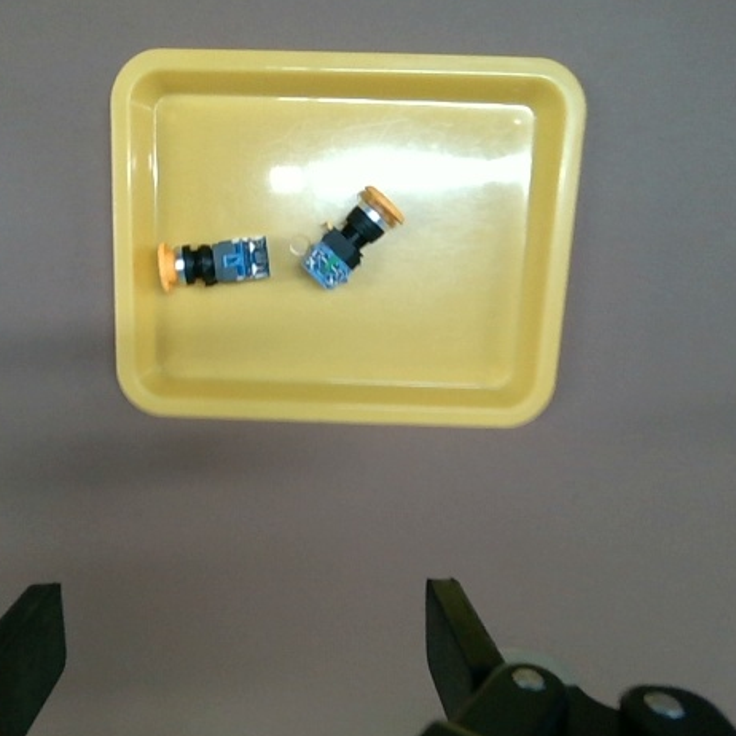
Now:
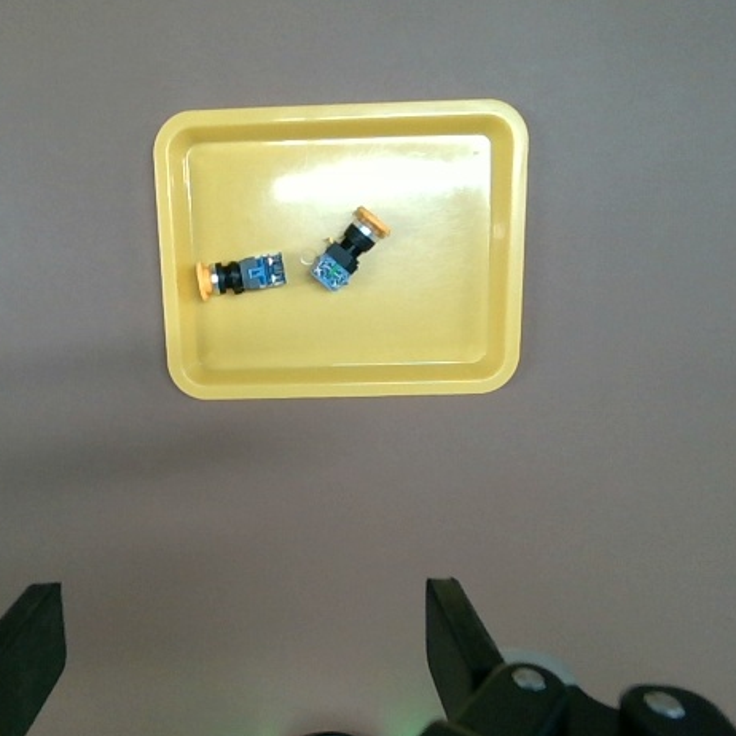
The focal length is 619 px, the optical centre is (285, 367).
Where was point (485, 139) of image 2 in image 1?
[528, 110]
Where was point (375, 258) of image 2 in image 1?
[382, 252]
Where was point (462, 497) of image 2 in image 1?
[471, 550]
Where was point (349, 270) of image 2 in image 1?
[350, 264]
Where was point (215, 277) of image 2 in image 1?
[181, 264]
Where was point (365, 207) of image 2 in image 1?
[375, 187]
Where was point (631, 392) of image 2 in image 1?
[684, 435]
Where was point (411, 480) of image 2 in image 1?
[410, 526]
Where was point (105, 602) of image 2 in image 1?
hidden
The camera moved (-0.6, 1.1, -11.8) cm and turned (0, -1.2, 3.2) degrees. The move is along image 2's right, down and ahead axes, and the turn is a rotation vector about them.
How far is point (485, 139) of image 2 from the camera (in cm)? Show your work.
Match in image 1: (528, 110)
Lens distortion: small
Corrected for the turn = (528, 110) rotated by (0, 1.2, -3.2) degrees = (528, 94)
Shift in y = 94 - 139 = -45 px
Pixels from centre = 94 - 367 = -273 px
Depth = (focal length * move down - pixels from centre * move ahead) / shift = (619 * 1.1 - (-273) * (-11.8)) / (-45) = (680.9 - 3221.4) / (-45) = -2540.5 / (-45) = 56.5 cm
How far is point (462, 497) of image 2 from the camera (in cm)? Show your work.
Match in image 1: (471, 550)
Lens distortion: small
Corrected for the turn = (471, 550) rotated by (0, 1.2, -3.2) degrees = (495, 540)
Shift in y = 540 - 497 = 43 px
Pixels from centre = 540 - 367 = 173 px
Depth = (focal length * move down - pixels from centre * move ahead) / shift = (619 * 1.1 - 173 * (-11.8)) / 43 = (680.9 - (-2041.4)) / 43 = 2722.3 / 43 = 63.3 cm
